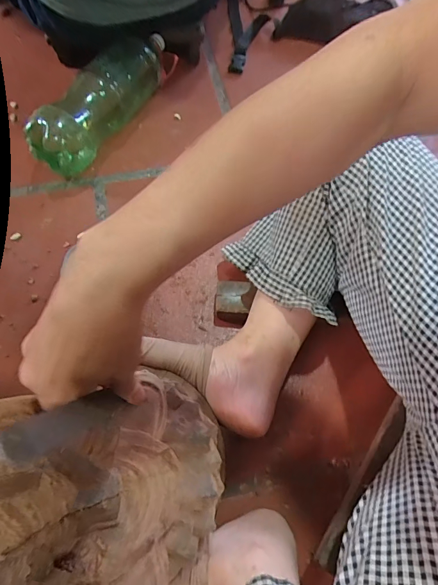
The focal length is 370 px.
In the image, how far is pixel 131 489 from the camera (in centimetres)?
30.2

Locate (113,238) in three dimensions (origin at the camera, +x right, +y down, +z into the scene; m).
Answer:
(-0.058, -0.029, 0.205)

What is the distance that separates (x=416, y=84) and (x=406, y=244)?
0.228 m

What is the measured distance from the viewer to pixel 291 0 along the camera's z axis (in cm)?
79.4

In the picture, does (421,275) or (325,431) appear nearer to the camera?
(421,275)

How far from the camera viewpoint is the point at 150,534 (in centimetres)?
30.3

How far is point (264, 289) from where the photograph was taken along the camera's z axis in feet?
1.570

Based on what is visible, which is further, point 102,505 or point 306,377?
point 306,377

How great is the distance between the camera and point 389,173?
1.407 ft

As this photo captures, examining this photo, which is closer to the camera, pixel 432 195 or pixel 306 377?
pixel 432 195

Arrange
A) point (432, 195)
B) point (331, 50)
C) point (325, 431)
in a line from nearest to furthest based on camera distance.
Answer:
point (331, 50), point (432, 195), point (325, 431)

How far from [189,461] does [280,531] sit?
141mm

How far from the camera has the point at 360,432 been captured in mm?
491

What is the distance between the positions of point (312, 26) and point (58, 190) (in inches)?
24.83

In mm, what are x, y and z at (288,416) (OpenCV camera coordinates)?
(92, 165, 496)

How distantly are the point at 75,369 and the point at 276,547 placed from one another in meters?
0.290

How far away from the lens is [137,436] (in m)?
0.315

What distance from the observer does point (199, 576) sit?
35.7cm

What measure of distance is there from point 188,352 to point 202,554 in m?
0.209

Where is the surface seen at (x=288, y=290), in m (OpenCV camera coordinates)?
(0.085, -0.002, 0.458)

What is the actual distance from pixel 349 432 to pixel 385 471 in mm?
144

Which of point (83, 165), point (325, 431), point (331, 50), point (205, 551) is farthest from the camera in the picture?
point (83, 165)

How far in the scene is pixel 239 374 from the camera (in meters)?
0.448
